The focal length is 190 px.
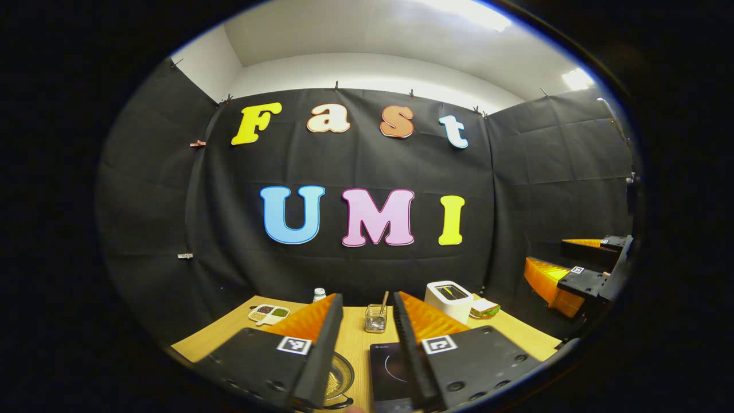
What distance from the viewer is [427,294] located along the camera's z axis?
620mm

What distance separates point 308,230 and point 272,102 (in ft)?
3.18

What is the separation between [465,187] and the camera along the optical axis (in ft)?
3.06

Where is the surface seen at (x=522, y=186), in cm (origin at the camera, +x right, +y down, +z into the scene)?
(92.1, -16.5, 78.9)

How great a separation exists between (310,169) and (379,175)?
35.1 cm

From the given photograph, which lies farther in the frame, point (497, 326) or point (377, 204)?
point (377, 204)

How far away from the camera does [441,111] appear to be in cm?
98.0

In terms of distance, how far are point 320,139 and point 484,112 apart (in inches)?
49.37

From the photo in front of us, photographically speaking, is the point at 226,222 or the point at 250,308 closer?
the point at 250,308

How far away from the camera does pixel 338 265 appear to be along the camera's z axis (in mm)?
851

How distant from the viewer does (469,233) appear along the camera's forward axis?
0.91 metres

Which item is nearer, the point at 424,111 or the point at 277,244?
the point at 277,244

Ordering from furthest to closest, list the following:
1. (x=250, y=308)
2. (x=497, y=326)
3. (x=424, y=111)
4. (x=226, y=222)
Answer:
(x=424, y=111) > (x=226, y=222) > (x=250, y=308) > (x=497, y=326)

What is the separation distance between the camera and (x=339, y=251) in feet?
2.81

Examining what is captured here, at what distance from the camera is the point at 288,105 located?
88.6cm

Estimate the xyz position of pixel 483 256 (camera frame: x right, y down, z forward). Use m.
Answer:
(0.701, 0.313, 0.909)

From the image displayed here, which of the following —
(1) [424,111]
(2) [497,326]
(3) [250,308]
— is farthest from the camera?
(1) [424,111]

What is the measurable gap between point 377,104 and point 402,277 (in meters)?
1.12

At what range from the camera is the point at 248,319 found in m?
0.51

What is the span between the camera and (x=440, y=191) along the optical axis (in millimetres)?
919

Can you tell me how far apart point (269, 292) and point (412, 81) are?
1.83 metres

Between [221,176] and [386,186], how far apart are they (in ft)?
3.15

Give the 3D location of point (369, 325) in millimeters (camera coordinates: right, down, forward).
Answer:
(10, 464, 535)
